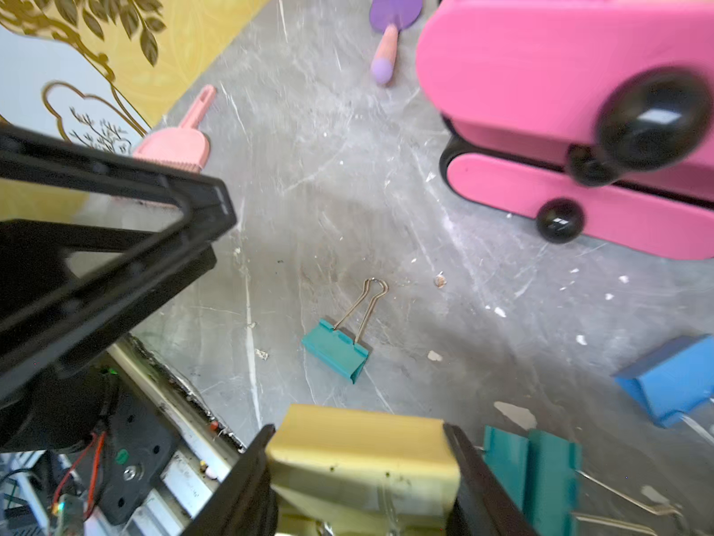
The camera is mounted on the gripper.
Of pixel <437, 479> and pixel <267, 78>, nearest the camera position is pixel <437, 479>.
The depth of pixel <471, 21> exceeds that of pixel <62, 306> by 40 mm.
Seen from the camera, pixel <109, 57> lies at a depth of 430 mm.
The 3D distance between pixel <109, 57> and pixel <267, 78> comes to 234 mm.
